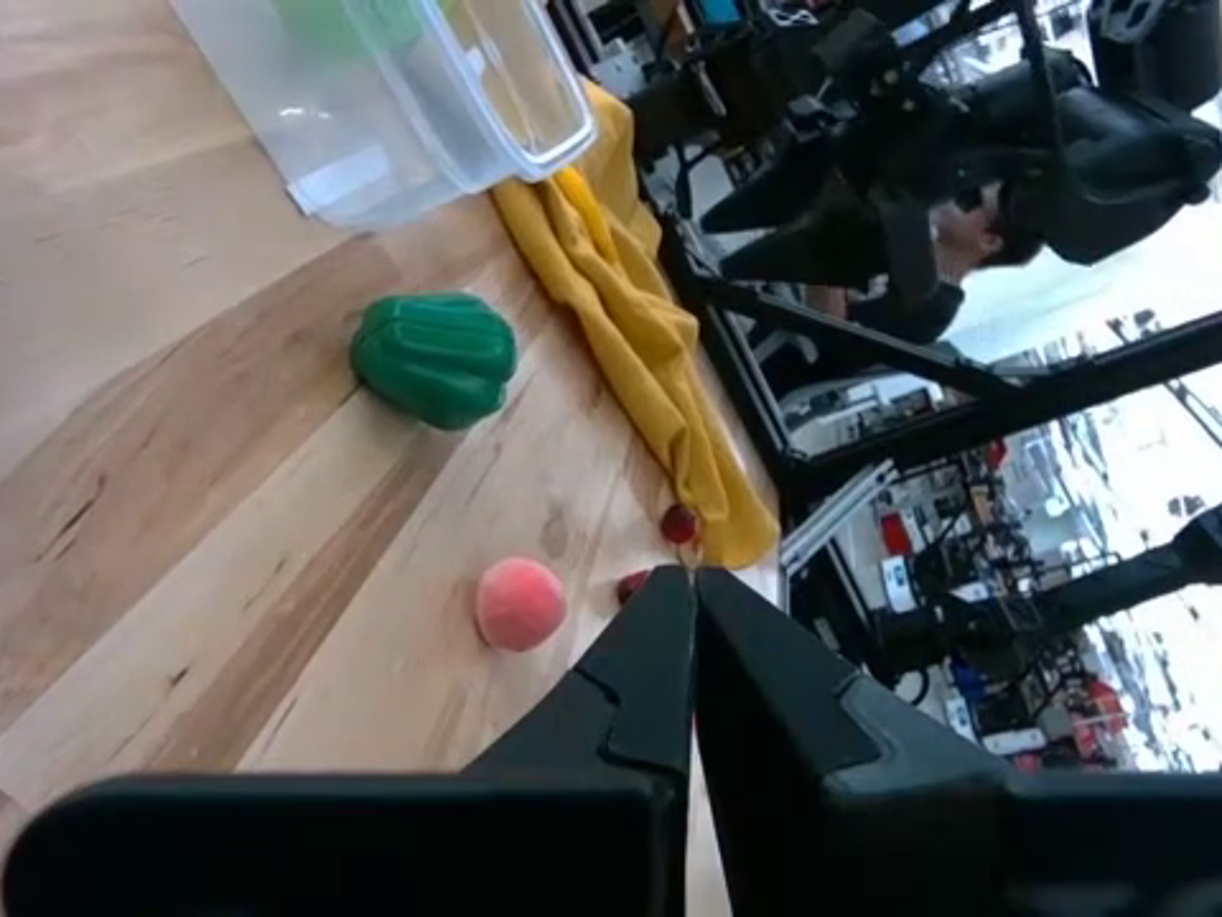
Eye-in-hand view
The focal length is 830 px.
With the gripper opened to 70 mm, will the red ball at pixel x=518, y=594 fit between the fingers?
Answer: yes
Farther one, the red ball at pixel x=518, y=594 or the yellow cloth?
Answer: the yellow cloth
